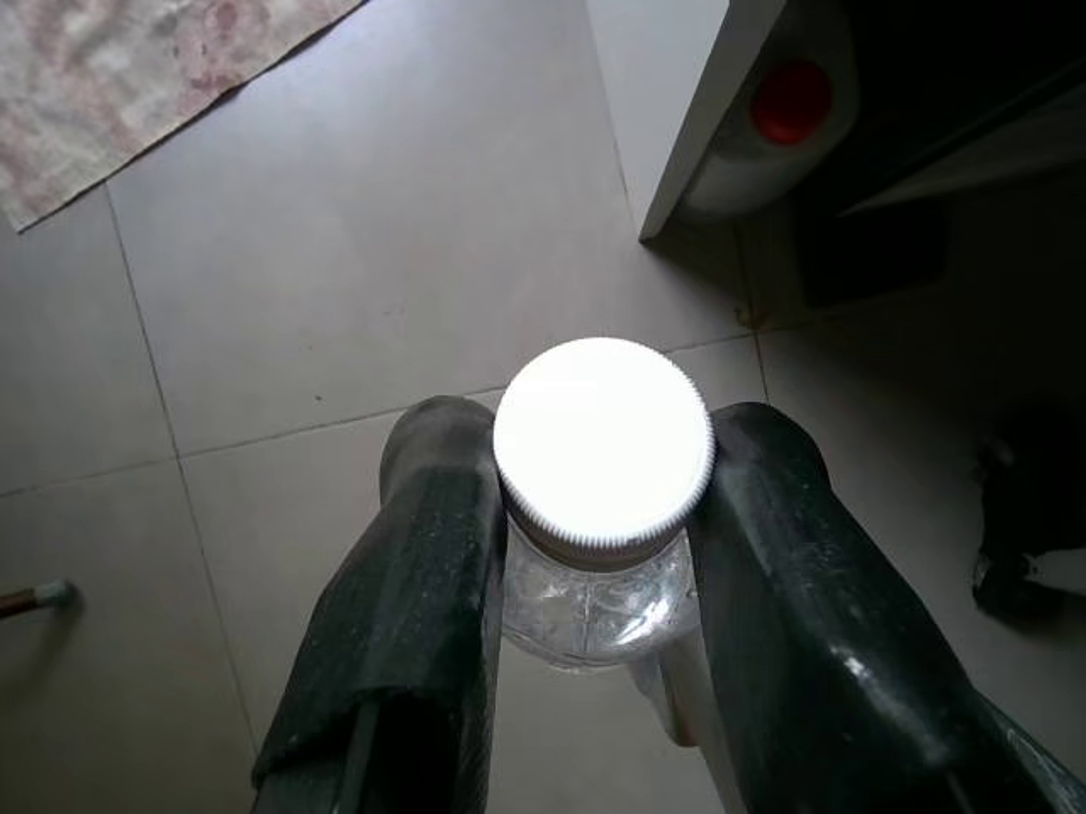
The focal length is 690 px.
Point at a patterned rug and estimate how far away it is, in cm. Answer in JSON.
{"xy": [104, 77], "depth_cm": 65.6}
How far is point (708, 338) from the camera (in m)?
0.62
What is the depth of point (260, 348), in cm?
67.5
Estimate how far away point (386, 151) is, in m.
0.64
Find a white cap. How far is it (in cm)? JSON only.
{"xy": [604, 448], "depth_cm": 8.3}
